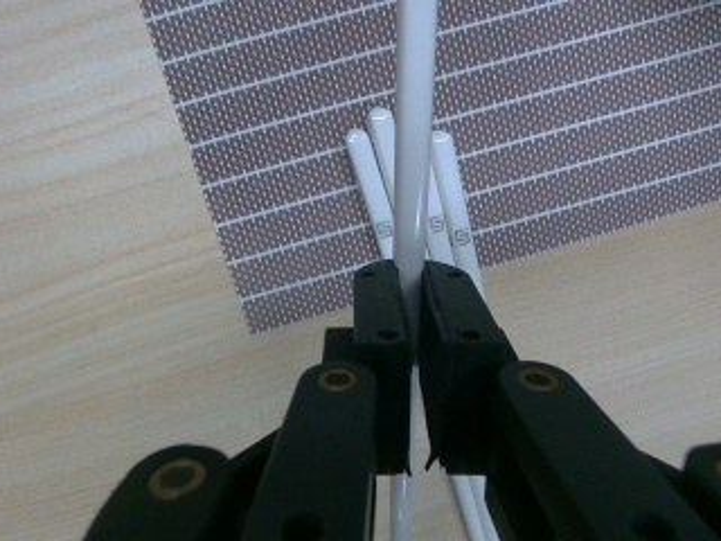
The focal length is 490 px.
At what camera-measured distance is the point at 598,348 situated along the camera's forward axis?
0.173 meters

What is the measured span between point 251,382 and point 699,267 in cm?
16.3

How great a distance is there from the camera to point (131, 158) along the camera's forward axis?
0.151m

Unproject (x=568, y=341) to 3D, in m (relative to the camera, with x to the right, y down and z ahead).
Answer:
(0.074, 0.025, 0.172)

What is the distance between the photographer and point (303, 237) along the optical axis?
15.9 centimetres

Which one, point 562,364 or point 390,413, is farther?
point 562,364

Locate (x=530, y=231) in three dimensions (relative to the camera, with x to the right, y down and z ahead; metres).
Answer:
(0.057, -0.013, 0.163)

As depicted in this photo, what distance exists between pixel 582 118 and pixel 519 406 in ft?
0.411

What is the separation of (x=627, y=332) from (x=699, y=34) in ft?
0.332

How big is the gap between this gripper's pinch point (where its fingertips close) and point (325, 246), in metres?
0.055

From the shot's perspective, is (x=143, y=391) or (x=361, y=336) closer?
(x=361, y=336)

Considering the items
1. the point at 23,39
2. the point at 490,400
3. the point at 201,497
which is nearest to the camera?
the point at 201,497

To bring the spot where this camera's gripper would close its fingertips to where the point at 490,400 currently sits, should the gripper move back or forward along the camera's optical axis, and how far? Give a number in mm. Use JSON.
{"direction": "back", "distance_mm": 37}

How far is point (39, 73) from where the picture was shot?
0.145m

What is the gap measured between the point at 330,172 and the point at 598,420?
11.3 centimetres

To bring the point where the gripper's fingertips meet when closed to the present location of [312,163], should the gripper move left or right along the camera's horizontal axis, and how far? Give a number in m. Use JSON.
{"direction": "left", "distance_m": 0.028}

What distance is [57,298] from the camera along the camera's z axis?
0.518 ft

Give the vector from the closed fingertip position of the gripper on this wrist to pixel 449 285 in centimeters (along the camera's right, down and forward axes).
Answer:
(0.5, -0.4, -1.8)

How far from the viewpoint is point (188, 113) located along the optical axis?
15.0 cm

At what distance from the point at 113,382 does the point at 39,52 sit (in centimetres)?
10.4

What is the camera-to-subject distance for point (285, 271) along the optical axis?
0.161m

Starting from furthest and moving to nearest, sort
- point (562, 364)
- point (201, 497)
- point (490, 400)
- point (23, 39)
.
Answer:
point (562, 364), point (23, 39), point (490, 400), point (201, 497)

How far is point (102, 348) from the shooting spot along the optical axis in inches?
6.36

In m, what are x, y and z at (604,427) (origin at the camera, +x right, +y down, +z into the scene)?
(0.031, 0.020, 0.061)

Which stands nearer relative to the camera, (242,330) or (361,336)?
(361,336)

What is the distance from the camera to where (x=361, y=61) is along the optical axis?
150 mm

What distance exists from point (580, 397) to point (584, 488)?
18 millimetres
